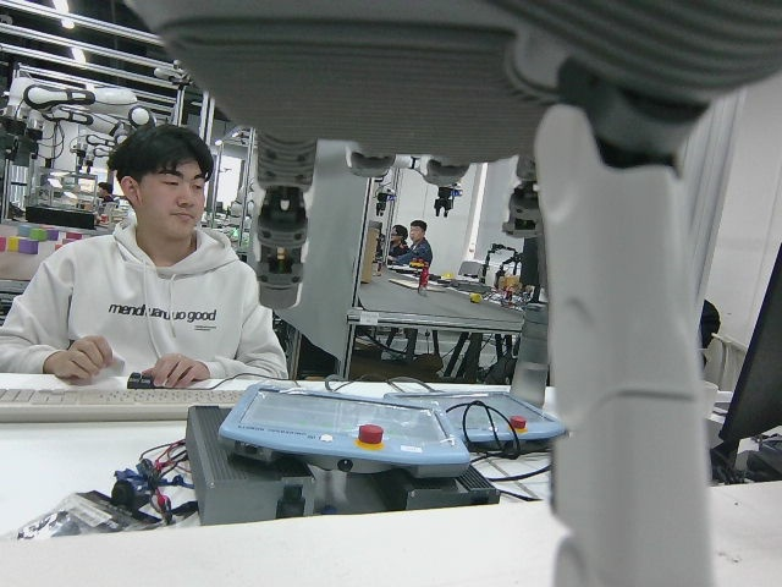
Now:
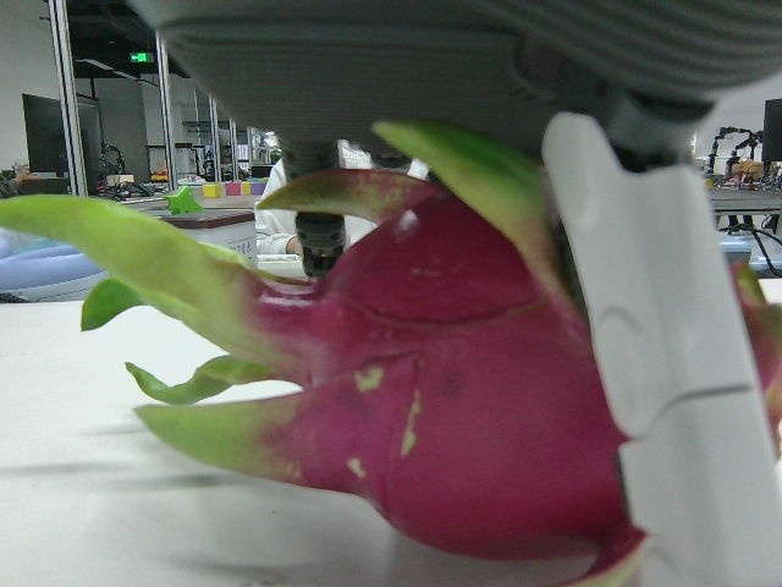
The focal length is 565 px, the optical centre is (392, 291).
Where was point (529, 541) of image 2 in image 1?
out of view
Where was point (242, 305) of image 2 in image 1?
out of view
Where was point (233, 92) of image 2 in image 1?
on the gripper
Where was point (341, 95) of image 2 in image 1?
on the gripper
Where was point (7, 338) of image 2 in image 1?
out of view
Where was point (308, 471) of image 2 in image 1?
out of view
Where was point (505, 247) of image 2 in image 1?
out of view
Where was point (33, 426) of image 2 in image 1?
out of view
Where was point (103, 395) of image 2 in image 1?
out of view
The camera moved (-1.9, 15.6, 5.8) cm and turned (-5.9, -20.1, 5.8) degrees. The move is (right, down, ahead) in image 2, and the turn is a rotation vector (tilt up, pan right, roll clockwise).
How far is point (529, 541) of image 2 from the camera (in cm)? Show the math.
In image 1: out of view, so can't triangulate
Depth ≈ 10.2 cm
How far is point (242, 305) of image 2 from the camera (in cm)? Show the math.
In image 1: out of view, so can't triangulate
Depth ≈ 11.6 cm
